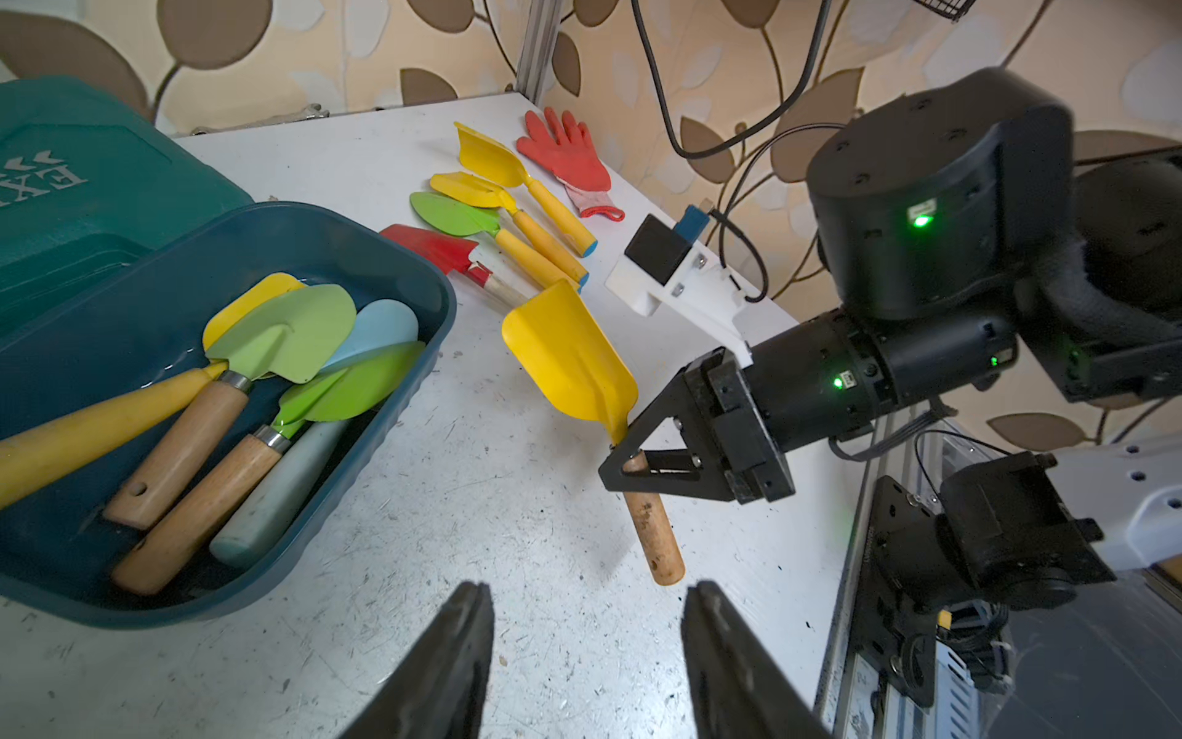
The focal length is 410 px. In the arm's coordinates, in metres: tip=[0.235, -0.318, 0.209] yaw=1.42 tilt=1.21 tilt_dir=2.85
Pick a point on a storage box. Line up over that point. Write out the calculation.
Storage box: pixel (323, 503)
Going straight down, the gripper lands at: (471, 691)
Error right in the picture ~ -0.096 m
Error up in the picture ~ 0.064 m
Picture right, in the arm's axes = (cos(yaw), sin(yaw)) = (cos(1.42), sin(1.42)) = (0.150, 0.989)
Picture up, in the arm's axes = (-sin(yaw), cos(yaw)) = (-0.989, 0.150)
Move = error right * picture right + error up * picture up = -0.096 * (0.150, 0.989) + 0.064 * (-0.989, 0.150) = (-0.078, -0.085) m
Goal = tip + move = (0.235, -0.318) + (-0.078, -0.085) = (0.157, -0.403) m
Length of the move = sqrt((-0.078)**2 + (-0.085)**2) = 0.115 m
Lined up before the move (within 0.02 m)? 0.115 >= 0.02, so no
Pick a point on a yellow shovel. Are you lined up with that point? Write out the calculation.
Yellow shovel: pixel (569, 363)
Going straight down, the gripper lands at: (471, 691)
Error right in the picture ~ 0.016 m
Error up in the picture ~ 0.140 m
Picture right, in the arm's axes = (cos(yaw), sin(yaw)) = (cos(1.42), sin(1.42)) = (0.150, 0.989)
Picture up, in the arm's axes = (-sin(yaw), cos(yaw)) = (-0.989, 0.150)
Move = error right * picture right + error up * picture up = 0.016 * (0.150, 0.989) + 0.140 * (-0.989, 0.150) = (-0.136, 0.037) m
Goal = tip + move = (0.235, -0.318) + (-0.136, 0.037) = (0.099, -0.281) m
Length of the move = sqrt((-0.136)**2 + 0.037**2) = 0.141 m
Lined up (within 0.02 m)? 0.141 >= 0.02, so no
